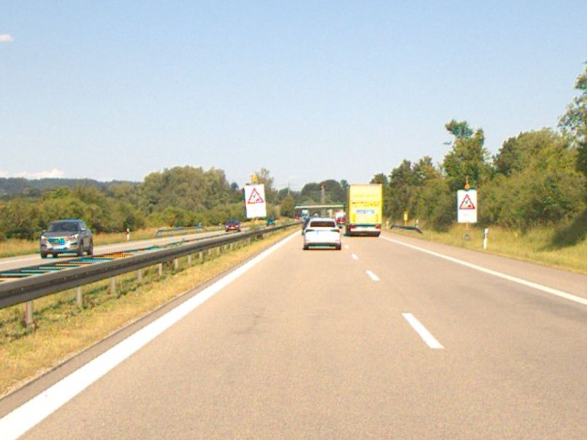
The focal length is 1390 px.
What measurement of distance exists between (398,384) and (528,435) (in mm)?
2845

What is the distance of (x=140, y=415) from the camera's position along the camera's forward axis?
35.3 ft

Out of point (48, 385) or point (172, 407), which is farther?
point (48, 385)

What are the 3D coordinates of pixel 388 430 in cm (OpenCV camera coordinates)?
(69, 144, 1000)

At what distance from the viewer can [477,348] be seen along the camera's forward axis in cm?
1616

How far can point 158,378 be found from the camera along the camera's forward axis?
13.0 meters

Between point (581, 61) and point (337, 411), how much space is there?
48600 mm

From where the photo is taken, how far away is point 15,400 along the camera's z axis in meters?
11.4

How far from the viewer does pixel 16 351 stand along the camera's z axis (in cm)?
1515

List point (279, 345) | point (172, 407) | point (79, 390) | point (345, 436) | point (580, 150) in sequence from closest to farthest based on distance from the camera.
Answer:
point (345, 436) → point (172, 407) → point (79, 390) → point (279, 345) → point (580, 150)

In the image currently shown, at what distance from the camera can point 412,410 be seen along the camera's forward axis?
431 inches

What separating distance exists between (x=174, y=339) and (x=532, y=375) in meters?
5.30

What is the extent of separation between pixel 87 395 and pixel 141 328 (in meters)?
6.71

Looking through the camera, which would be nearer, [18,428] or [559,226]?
[18,428]

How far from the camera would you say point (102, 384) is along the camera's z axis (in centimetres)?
1264

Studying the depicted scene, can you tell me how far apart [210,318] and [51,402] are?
30.2 feet

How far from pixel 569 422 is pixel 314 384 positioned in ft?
10.00

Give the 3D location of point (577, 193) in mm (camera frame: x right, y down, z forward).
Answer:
(14045, -1231, 68194)

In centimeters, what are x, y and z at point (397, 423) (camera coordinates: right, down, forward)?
(77, 142, 1021)

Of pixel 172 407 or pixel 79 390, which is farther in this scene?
pixel 79 390

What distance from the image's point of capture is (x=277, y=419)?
10.5 metres

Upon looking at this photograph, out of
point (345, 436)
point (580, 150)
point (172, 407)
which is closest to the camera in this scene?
point (345, 436)

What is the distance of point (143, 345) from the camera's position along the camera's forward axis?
16.3m
